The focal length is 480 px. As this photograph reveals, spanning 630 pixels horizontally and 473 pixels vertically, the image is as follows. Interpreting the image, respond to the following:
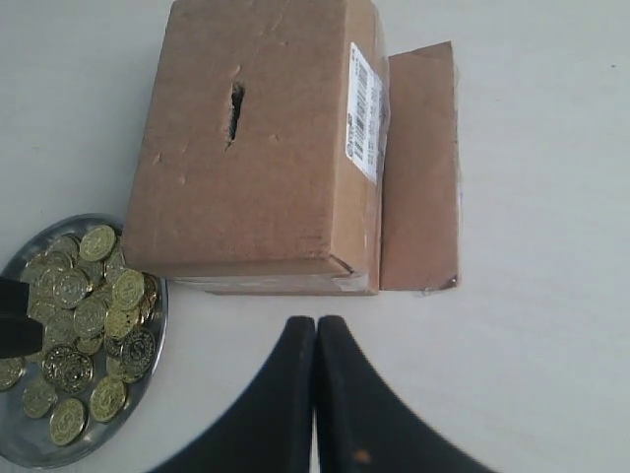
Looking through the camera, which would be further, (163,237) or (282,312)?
(282,312)

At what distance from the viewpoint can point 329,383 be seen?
0.087 m

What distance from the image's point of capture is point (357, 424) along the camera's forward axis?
7.2cm

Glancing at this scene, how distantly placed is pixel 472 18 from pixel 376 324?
0.808ft

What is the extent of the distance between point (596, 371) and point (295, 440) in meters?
0.264

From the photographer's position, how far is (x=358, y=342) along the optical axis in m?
0.322

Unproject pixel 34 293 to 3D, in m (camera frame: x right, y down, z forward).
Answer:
(-0.243, 0.066, 0.427)

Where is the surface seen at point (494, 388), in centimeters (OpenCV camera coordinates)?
(10.6, 10.0, 28.6)

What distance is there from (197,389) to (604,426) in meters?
0.256

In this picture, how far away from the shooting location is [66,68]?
0.538 meters

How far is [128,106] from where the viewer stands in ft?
1.579

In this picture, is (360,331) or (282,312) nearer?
(360,331)

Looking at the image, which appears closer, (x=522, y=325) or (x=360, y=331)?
(x=522, y=325)

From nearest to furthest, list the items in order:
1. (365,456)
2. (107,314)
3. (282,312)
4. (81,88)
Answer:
1. (365,456)
2. (282,312)
3. (107,314)
4. (81,88)

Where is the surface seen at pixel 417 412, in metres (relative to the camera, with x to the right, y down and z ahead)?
(0.063, 0.118, 0.295)

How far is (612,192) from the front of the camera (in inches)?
11.83

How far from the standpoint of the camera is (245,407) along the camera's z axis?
77 mm

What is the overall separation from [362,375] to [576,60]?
0.333 metres

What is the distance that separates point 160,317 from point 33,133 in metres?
0.283

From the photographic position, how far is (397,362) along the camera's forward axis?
30.9cm

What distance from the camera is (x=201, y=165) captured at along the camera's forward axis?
0.285 meters

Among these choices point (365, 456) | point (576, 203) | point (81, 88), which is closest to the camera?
point (365, 456)

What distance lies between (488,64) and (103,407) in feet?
1.259
